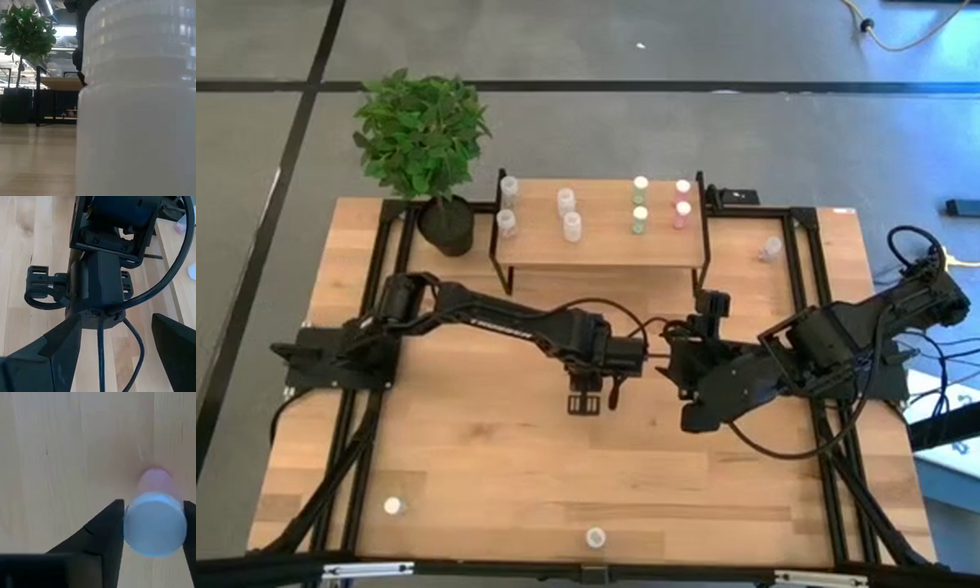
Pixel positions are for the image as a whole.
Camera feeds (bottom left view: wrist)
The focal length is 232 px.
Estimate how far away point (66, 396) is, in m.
0.144
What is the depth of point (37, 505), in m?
0.165
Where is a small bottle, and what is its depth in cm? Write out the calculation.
Position in the image: (154, 519)
Endpoints: (125, 512), (184, 512)
Size in the image = 184 − 125 = 59 px
True size ≈ 2.3 cm
Distance from the camera = focal length × true size ÷ size in the image = 232 × 2.3 ÷ 59 = 9.0 cm
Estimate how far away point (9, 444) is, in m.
0.156
